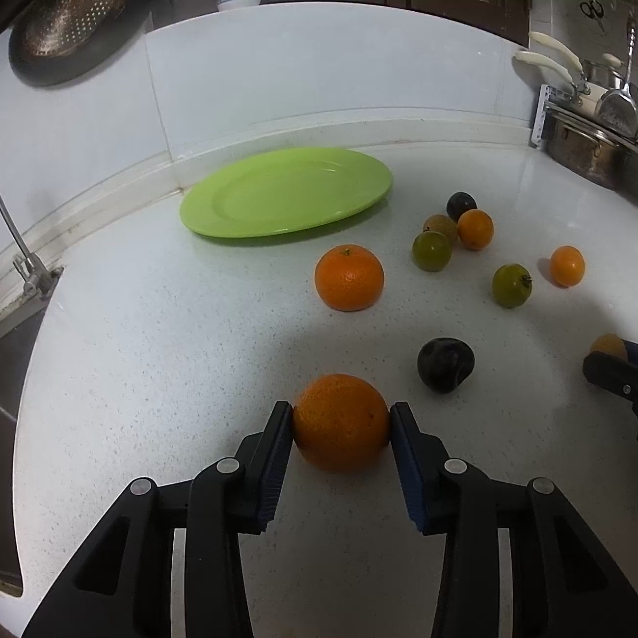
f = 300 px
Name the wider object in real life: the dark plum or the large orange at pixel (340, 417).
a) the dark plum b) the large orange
b
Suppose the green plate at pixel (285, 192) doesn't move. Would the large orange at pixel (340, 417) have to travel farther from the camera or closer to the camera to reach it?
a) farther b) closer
a
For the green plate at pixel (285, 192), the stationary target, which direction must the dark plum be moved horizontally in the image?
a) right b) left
b
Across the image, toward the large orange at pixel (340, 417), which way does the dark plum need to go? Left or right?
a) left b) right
a
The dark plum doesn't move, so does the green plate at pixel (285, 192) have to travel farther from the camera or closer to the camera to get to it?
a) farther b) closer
b
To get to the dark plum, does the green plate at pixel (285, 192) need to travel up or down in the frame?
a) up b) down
b
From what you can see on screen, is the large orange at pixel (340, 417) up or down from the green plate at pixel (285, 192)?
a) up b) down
b
